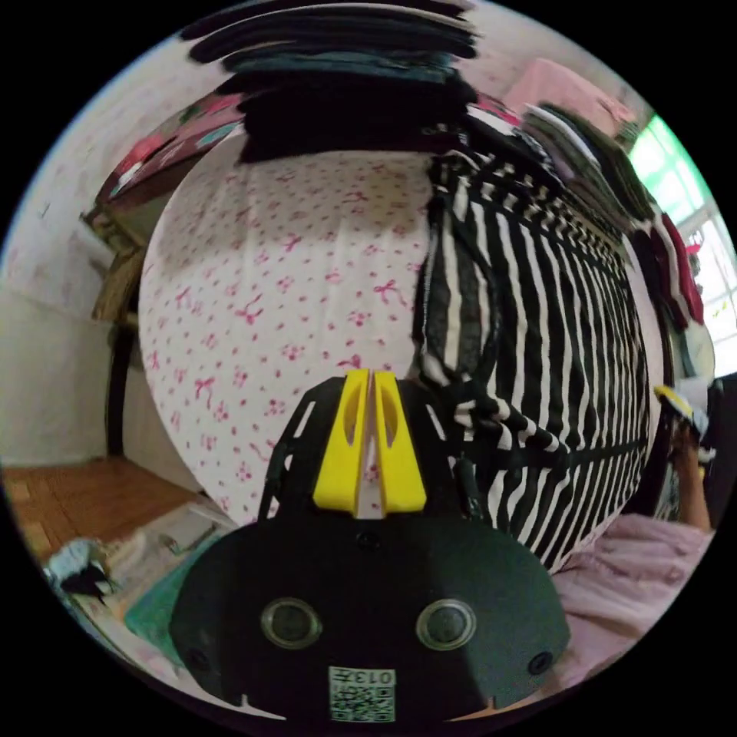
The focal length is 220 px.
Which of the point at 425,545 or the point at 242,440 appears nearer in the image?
the point at 425,545

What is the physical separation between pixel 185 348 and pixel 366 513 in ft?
0.847

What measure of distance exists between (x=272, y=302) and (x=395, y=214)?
18.1 centimetres

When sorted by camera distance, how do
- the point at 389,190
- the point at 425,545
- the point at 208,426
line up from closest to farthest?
1. the point at 425,545
2. the point at 208,426
3. the point at 389,190

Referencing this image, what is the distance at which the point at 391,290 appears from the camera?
0.208 meters

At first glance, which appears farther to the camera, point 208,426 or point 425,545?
point 208,426

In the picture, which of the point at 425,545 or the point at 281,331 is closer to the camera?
the point at 425,545

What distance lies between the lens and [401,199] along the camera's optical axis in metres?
0.228

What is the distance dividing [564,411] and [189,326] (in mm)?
457

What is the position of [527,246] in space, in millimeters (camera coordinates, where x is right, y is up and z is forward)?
(224, 181, 229)

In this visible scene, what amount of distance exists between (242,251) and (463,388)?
283mm

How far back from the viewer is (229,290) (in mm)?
198

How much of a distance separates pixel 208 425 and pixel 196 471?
5.6 centimetres

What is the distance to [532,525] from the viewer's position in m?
0.183

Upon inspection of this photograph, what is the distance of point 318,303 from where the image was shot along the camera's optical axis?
0.660 ft

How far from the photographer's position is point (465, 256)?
0.215 meters

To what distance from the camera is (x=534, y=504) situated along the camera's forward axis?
18.7 cm

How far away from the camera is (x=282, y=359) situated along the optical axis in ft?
0.630

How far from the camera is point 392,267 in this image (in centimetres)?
21.2

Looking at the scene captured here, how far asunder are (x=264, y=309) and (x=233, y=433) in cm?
12.7

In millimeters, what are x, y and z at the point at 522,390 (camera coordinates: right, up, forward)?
(164, -18, 201)

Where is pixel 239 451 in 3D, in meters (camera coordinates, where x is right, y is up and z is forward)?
(-0.127, -0.074, 0.177)

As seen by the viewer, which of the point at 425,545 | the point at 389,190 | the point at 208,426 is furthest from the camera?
the point at 389,190
